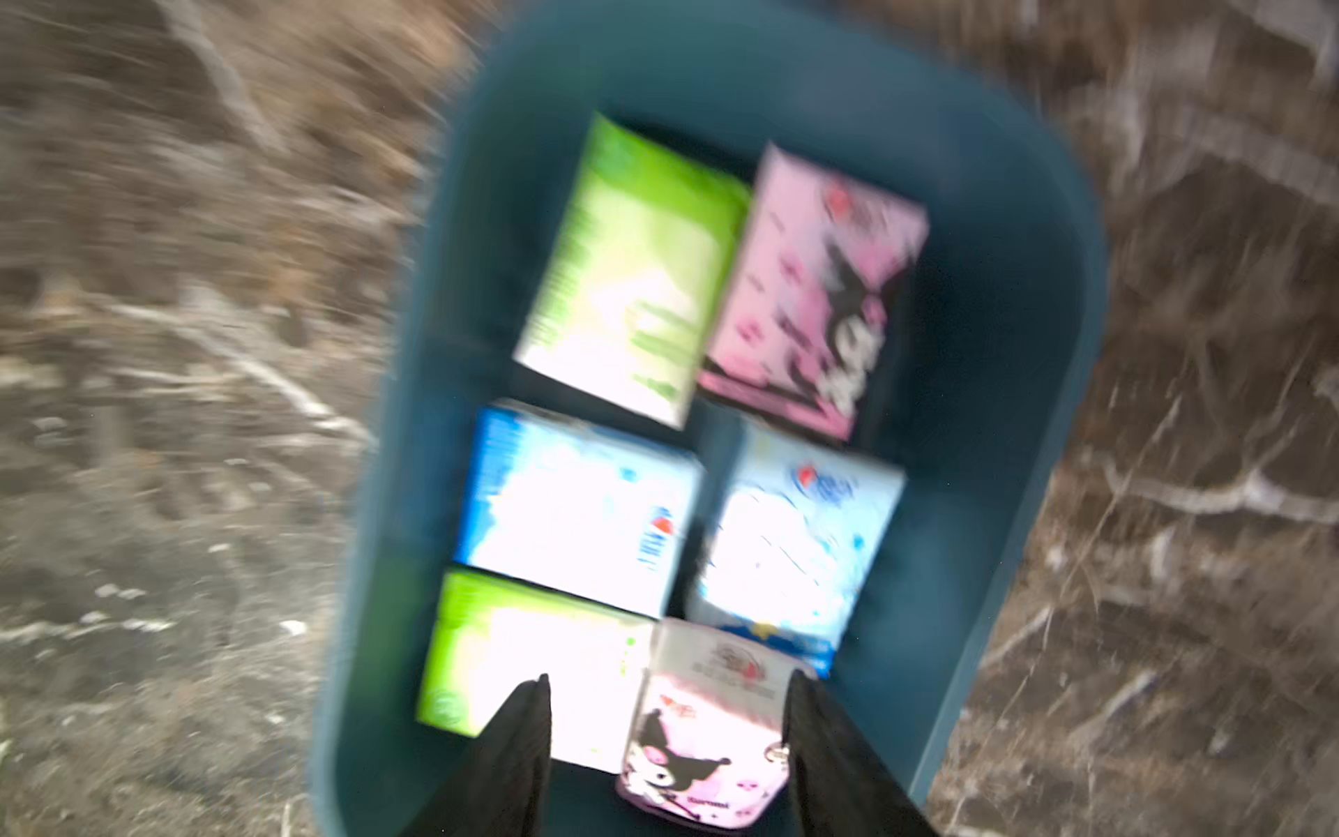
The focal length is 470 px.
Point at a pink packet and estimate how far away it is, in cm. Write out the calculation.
Position in the image: (834, 239)
Edges: (734, 266), (886, 324)
Apparent size = √((886 - 734)² + (324 - 266)²) = 163 px
Physical size ≈ 5.0 cm
Depth = focal length × physical size / apparent size = 470 × 5.0 / 163 = 14.4 cm
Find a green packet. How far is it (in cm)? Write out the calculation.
Position in the image: (653, 222)
Edges: (556, 244), (718, 298)
Apparent size = √((718 - 556)² + (298 - 244)²) = 171 px
Physical size ≈ 5.1 cm
Depth = focal length × physical size / apparent size = 470 × 5.1 / 171 = 14.0 cm
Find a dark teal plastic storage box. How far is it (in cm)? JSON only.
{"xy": [722, 77], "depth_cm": 12.5}
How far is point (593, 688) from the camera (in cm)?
16.2
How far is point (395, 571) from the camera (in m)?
0.136
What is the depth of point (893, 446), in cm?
16.8
